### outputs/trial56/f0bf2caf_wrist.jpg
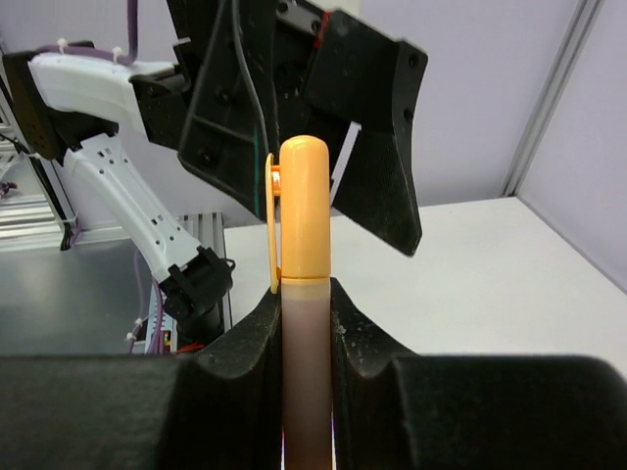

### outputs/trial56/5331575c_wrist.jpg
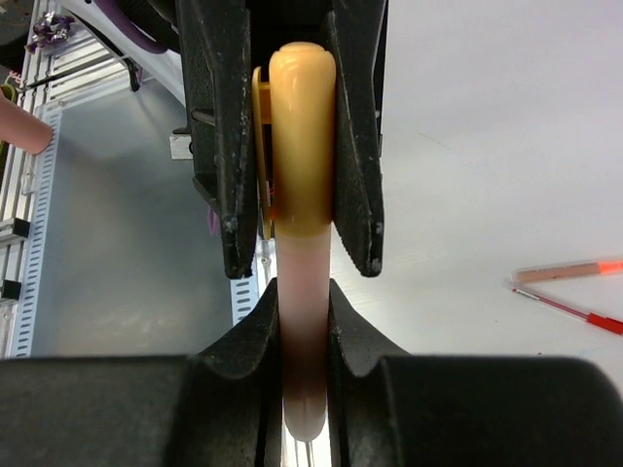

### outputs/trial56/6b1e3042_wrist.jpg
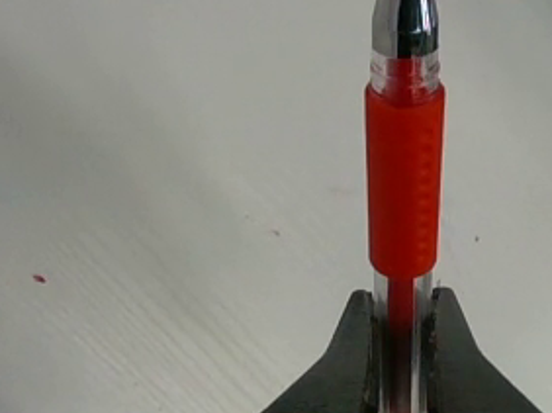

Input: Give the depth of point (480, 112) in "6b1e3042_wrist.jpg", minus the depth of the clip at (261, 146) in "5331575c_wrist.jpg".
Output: 264 millimetres
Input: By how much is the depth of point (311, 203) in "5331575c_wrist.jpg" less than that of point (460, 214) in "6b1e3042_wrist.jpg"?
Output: 242 millimetres
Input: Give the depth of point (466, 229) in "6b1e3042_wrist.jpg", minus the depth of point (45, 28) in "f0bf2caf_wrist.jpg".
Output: -231 millimetres
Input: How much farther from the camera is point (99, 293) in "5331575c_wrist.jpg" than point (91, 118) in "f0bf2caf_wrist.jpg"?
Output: 101 millimetres
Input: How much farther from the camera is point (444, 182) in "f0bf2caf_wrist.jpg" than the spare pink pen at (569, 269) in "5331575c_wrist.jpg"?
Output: 526 millimetres
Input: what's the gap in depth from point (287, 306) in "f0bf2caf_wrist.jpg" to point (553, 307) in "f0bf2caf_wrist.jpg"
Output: approx. 547 millimetres
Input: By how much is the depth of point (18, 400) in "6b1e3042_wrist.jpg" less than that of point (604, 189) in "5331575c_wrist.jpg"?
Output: 167 millimetres
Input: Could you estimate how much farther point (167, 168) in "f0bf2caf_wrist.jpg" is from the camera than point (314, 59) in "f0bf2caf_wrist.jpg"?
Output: approx. 548 millimetres
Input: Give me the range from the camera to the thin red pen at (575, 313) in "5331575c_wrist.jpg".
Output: approx. 382 millimetres
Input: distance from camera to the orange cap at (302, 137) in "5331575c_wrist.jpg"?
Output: approx. 81 millimetres
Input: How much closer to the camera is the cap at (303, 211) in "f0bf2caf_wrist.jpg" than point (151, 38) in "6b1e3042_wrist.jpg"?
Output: 176 millimetres
